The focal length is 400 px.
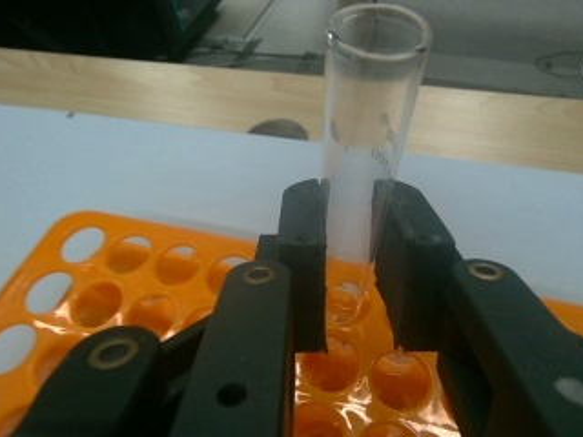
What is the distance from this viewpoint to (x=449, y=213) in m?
0.22

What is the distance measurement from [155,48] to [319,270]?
1.54 metres

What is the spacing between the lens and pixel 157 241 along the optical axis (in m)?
0.17

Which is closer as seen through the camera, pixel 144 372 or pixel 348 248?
pixel 144 372

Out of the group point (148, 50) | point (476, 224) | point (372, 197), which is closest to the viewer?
point (372, 197)

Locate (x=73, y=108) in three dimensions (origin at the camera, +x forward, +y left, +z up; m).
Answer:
(0.351, 0.185, 0.094)

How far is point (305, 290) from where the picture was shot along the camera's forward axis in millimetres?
80

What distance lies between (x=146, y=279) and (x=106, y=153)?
0.511 ft

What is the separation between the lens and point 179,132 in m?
0.28

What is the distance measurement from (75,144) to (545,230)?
12.03 inches

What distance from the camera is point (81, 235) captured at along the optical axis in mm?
207

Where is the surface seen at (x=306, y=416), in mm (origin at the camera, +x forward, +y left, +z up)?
(121, -5, -61)

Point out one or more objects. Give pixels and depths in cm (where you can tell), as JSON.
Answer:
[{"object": "orange tube rack", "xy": [117, 292], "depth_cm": 15.6}, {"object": "clear glass test tube", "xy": [363, 164]}]

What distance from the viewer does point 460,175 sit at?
23.2 centimetres

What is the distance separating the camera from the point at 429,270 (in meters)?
0.08

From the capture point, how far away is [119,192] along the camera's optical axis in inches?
10.04

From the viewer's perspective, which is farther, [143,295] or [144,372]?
[143,295]

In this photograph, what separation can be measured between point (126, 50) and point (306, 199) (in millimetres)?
1523
